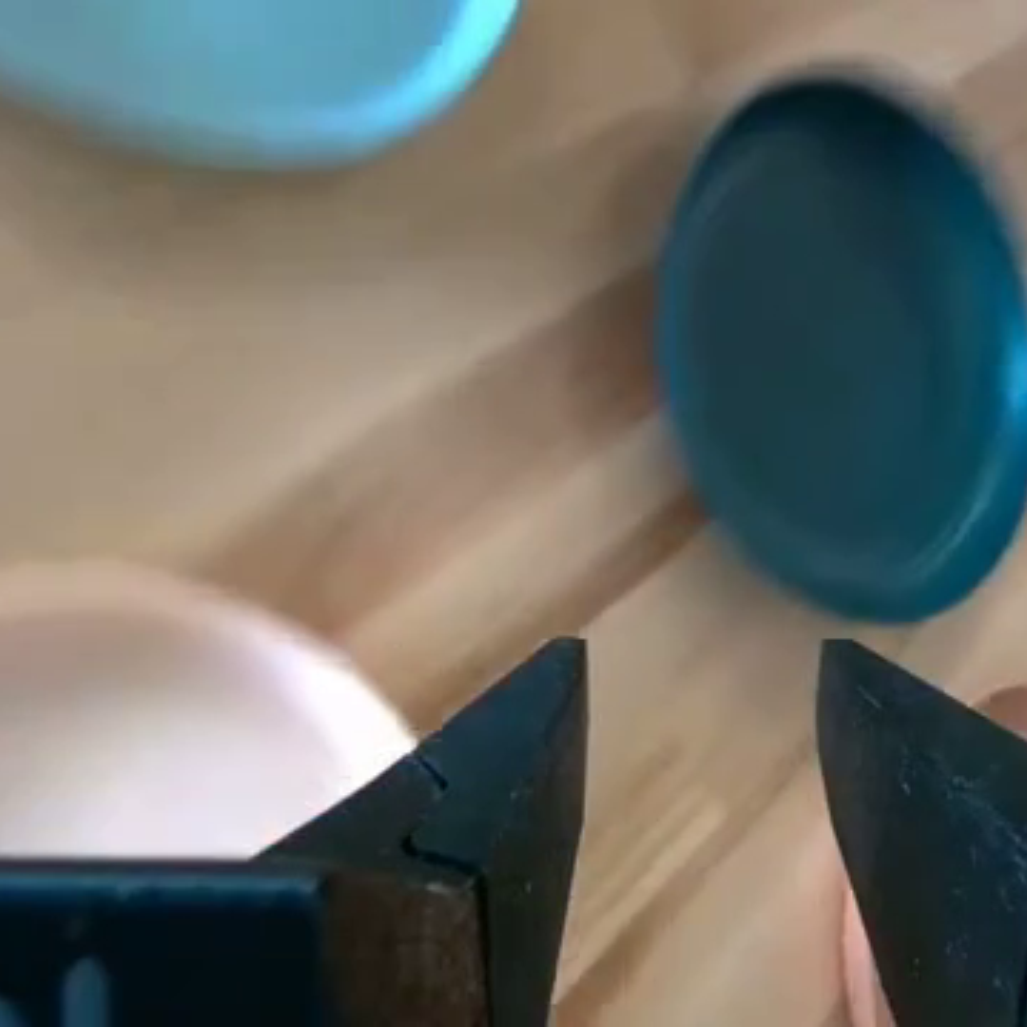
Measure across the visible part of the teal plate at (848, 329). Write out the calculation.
Actual size ≈ 19.7 cm
Opposite edges: (780, 83), (922, 618)
Apparent size = sqrt((922 - 780)^2 + (618 - 83)^2) = 554 px
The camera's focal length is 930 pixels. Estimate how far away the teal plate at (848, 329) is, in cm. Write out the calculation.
Depth = focal length * actual size / apparent size = 930 * 19.7 / 554 = 33.1 cm
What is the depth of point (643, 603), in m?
0.306
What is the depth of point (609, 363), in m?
0.301
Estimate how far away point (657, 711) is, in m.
0.308
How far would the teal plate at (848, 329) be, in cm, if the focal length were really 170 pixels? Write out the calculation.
Depth = focal length * actual size / apparent size = 170 * 19.7 / 554 = 6.0 cm
